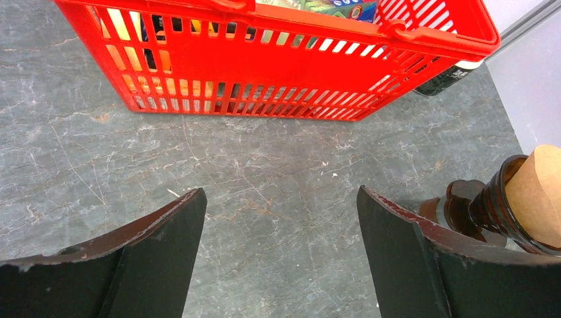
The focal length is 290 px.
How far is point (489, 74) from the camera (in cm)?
72.1
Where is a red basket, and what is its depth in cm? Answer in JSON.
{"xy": [264, 73], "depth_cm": 33.0}
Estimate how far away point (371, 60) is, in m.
0.324
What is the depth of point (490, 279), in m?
0.054
